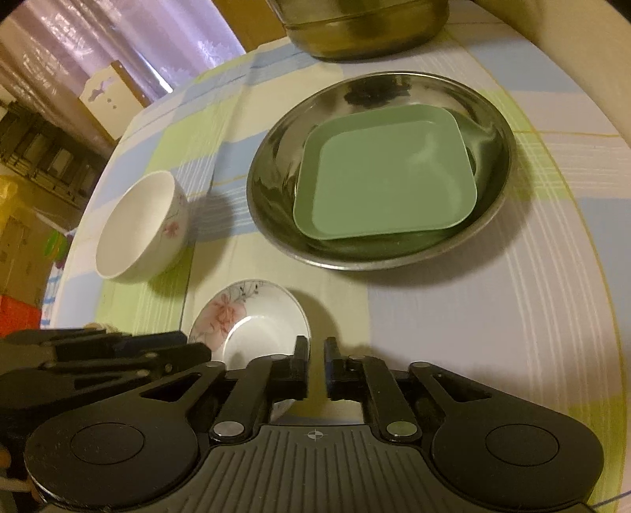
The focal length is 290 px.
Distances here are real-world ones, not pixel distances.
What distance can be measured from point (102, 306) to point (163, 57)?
154.1cm

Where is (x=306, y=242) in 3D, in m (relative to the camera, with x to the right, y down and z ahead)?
(-0.005, -0.022, 0.208)

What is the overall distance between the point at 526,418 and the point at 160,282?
31.8cm

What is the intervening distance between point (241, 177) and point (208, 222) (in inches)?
2.36

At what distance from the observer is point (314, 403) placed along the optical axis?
0.164m

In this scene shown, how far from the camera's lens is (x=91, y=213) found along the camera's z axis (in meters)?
0.457

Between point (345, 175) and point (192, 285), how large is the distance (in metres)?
0.170

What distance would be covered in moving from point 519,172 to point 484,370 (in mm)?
155

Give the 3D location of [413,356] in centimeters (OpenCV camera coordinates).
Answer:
(6.1, 5.0, 16.6)

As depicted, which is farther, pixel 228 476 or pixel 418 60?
pixel 418 60

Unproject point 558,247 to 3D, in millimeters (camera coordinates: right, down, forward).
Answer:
(168, -18, 150)

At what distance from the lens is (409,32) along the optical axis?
10.37 inches

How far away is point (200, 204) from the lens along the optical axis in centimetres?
30.8

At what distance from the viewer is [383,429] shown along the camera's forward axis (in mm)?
57

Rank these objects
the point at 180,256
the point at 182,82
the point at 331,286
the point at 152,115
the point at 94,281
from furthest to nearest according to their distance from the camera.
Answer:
1. the point at 182,82
2. the point at 152,115
3. the point at 94,281
4. the point at 180,256
5. the point at 331,286

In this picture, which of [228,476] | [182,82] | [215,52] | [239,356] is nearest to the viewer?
[228,476]

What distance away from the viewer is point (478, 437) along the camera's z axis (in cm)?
4.9

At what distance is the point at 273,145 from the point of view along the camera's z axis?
252 millimetres

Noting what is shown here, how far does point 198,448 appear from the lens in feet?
0.162

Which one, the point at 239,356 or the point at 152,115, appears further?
the point at 152,115

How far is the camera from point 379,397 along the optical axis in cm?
7.0

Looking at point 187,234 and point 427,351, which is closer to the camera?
point 427,351

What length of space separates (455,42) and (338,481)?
466mm
